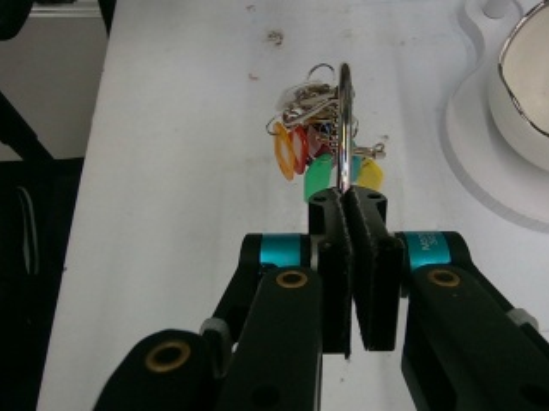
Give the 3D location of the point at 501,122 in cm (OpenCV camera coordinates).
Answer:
(16.3, -6.0, 25.4)

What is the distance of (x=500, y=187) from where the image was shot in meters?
0.271

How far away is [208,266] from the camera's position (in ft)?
0.922

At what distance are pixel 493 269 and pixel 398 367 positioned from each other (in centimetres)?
10.0

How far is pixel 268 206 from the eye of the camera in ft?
0.973

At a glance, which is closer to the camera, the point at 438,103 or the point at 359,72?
the point at 438,103

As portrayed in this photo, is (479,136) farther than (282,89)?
No

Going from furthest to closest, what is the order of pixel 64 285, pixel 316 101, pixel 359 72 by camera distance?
pixel 359 72, pixel 64 285, pixel 316 101

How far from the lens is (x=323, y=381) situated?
24.0cm

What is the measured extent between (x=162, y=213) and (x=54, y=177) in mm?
273

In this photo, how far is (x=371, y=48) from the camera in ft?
1.174

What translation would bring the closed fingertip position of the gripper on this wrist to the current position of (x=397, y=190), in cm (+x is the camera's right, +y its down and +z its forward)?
(8.0, -1.8, 18.0)

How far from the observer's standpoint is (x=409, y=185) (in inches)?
11.52

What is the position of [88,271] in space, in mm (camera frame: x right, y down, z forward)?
(-137, 49, 288)

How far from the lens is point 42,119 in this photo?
121.9 cm

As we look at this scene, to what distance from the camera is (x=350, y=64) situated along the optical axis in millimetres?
351

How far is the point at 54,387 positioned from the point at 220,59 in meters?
0.300

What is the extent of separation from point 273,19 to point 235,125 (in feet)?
0.449

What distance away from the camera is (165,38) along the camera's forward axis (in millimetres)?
386

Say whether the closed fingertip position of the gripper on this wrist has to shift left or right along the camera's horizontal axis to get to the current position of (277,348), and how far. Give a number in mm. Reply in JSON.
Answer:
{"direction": "left", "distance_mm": 18}

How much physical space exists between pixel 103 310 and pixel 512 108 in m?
0.314

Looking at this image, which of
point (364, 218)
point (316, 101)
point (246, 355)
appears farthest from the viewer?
point (316, 101)

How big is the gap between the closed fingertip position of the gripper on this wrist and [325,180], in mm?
78

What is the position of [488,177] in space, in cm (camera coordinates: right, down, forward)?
(16.6, -2.2, 27.5)

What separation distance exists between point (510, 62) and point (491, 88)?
0.088 feet

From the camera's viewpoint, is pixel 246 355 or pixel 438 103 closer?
pixel 246 355

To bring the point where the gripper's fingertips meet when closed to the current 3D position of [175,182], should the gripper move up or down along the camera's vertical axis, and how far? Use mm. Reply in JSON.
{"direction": "up", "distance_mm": 25}
